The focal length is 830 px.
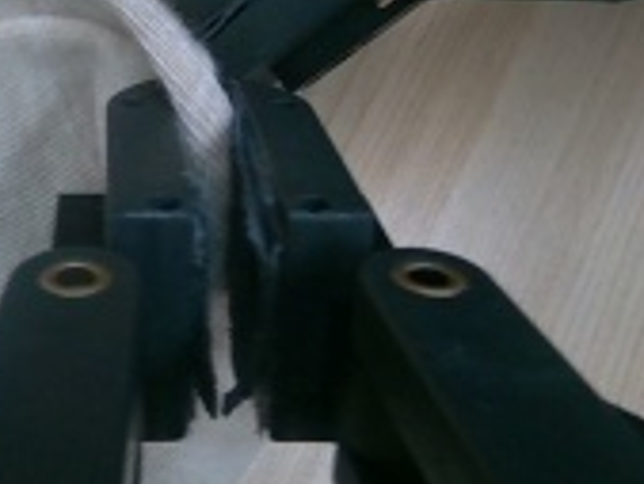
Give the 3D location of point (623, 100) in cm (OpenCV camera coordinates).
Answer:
(6.2, -3.0, 19.0)

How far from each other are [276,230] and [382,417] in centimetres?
1.9

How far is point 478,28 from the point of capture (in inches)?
6.99

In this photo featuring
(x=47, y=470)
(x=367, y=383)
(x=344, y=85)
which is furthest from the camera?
(x=344, y=85)

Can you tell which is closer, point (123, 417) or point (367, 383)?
point (123, 417)

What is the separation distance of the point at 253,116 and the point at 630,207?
117 millimetres

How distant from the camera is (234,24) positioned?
0.398 feet

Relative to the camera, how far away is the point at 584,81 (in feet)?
0.613

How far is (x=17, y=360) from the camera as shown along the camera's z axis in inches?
2.40

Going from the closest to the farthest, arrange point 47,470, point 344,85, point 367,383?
point 47,470 → point 367,383 → point 344,85

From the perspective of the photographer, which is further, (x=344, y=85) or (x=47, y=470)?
(x=344, y=85)

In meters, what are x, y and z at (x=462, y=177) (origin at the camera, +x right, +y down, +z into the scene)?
(0.027, -0.013, 0.172)

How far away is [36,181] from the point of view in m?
0.113

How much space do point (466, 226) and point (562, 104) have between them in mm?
36

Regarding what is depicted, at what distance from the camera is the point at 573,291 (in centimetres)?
18.0

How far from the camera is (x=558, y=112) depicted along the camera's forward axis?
0.183 metres

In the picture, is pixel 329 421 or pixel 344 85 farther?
pixel 344 85

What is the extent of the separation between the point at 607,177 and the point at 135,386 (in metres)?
0.146

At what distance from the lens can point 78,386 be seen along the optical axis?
0.059 meters

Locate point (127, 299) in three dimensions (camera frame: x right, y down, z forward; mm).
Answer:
(-16, 5, 68)

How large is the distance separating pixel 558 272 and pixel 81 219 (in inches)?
4.62

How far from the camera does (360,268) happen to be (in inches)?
2.99
